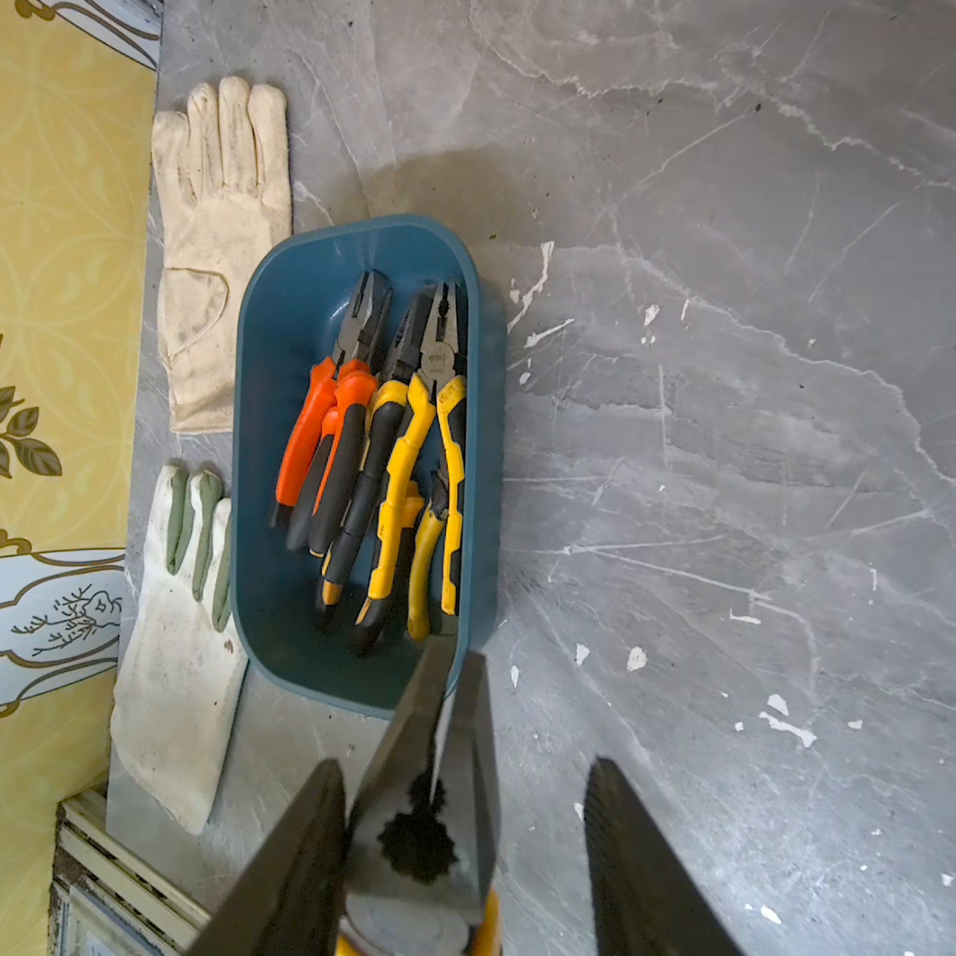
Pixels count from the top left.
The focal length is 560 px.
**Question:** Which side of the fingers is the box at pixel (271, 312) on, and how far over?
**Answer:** 11.2 centimetres to the left.

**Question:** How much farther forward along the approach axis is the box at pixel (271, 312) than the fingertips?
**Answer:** 27.7 centimetres.

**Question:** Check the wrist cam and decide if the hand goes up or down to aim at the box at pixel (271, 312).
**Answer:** Up.

